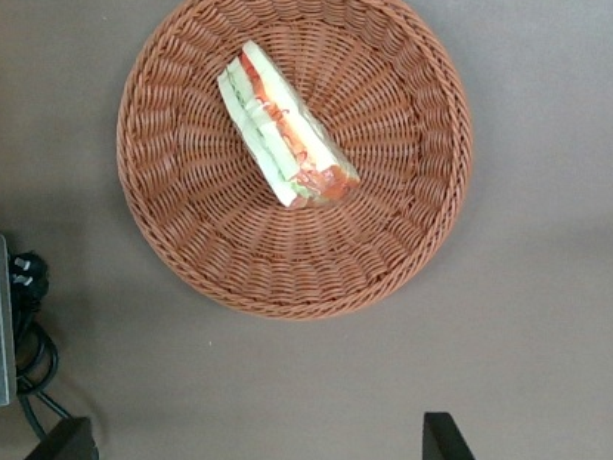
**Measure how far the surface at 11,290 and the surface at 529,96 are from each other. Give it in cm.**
I get 49.4 cm.

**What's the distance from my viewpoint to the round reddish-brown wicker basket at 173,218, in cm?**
I'd say 51.1 cm.

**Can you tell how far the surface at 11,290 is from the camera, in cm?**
Its depth is about 52.3 cm.

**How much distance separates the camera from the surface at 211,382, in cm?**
Looks like 58.4 cm.

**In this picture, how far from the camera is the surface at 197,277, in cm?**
Estimated at 50.1 cm.

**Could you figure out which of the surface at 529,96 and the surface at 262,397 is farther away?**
Probably the surface at 262,397.

